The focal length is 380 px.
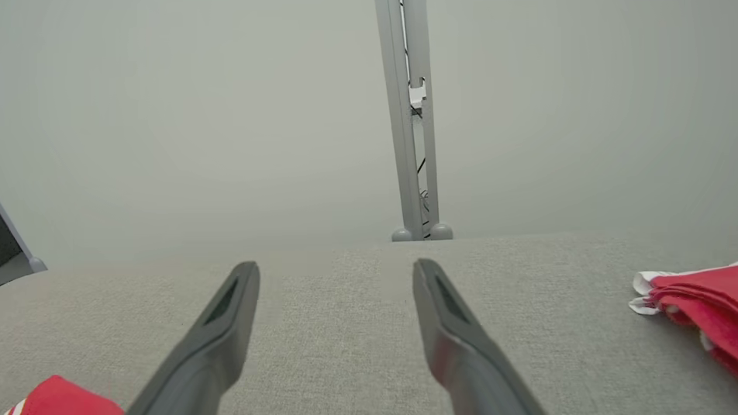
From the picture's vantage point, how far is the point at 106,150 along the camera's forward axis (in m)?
0.669

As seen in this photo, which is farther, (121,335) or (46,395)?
(121,335)

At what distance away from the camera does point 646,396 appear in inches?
8.71

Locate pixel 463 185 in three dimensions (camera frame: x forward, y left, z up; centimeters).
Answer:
(65.6, -15.5, 3.6)

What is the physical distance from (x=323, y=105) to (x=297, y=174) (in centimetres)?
13.2

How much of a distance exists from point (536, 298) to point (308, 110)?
0.449 m

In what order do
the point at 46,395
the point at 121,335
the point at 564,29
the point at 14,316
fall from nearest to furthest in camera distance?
the point at 46,395 < the point at 121,335 < the point at 14,316 < the point at 564,29

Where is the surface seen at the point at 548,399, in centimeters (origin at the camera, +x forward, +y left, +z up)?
(22.5, -10.1, -10.9)

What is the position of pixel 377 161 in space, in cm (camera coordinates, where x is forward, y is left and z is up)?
(65.0, -1.3, 7.7)

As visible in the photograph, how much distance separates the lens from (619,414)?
0.701 ft

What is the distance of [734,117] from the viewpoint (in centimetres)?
54.2

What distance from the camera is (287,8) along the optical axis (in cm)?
54.2

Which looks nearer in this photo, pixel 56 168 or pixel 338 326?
pixel 338 326

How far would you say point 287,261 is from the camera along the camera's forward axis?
42.6 centimetres

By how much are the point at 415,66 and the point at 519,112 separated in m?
0.167

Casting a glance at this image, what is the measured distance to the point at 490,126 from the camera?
1.974 feet

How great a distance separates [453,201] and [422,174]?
0.240 feet

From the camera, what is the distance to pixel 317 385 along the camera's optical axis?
252 millimetres

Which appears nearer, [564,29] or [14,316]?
[14,316]

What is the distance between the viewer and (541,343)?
263 mm

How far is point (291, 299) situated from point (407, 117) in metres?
0.371

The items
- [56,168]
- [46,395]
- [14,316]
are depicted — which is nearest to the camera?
[46,395]

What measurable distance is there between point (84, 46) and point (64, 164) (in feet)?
0.808
